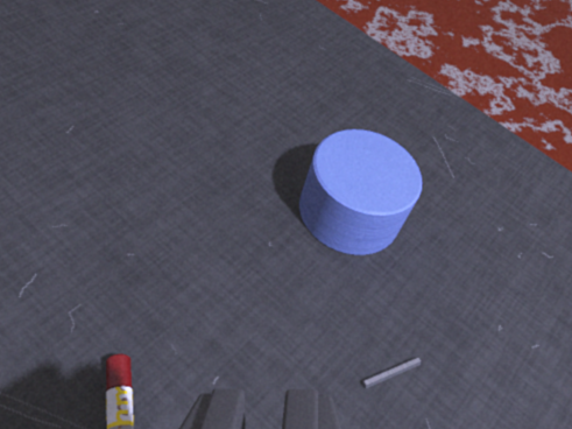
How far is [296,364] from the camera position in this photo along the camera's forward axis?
0.906 feet

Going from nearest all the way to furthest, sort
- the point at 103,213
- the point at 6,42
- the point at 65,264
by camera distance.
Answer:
the point at 65,264
the point at 103,213
the point at 6,42

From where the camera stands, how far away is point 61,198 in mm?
308

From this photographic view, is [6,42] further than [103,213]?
Yes

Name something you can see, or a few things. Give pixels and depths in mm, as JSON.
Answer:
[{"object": "cylinder", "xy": [359, 191], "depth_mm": 297}]

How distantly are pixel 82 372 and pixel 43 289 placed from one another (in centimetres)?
4.6

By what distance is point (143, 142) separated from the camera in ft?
1.12

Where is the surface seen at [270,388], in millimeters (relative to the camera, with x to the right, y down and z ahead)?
(-7, 79, 267)

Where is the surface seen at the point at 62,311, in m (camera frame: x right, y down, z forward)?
(-0.102, 0.044, 0.271)

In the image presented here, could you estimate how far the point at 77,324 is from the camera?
0.27 meters

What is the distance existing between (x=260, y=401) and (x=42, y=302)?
109 mm

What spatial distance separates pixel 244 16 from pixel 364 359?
0.896ft

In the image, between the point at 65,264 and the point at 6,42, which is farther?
the point at 6,42

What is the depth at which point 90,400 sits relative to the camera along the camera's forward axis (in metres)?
0.25

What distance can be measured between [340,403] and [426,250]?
0.11m

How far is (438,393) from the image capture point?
28.0 cm

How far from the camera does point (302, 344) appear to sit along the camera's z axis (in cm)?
28.3

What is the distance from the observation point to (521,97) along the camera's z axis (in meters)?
1.95
